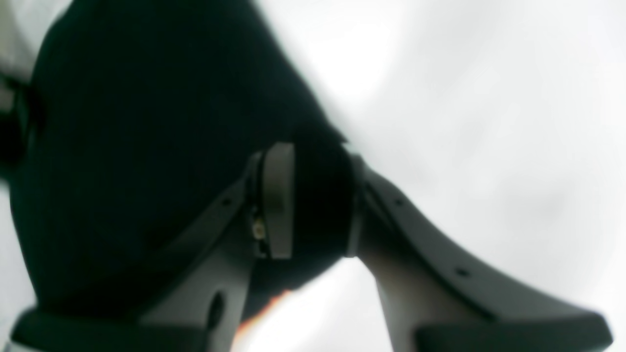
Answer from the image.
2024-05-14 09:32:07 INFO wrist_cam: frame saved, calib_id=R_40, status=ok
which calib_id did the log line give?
R_40
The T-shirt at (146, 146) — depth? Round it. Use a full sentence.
The T-shirt at (146, 146) is at a depth of 0.17 m.
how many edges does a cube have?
A cube has 12 edges.
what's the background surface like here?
plain white, out of focus
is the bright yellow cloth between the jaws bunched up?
The cloth is very dark, not yellow.
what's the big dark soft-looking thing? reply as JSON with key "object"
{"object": "fabric"}
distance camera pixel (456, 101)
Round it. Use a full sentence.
Measured from the camera, pixel (456, 101) is 0.17 m away.
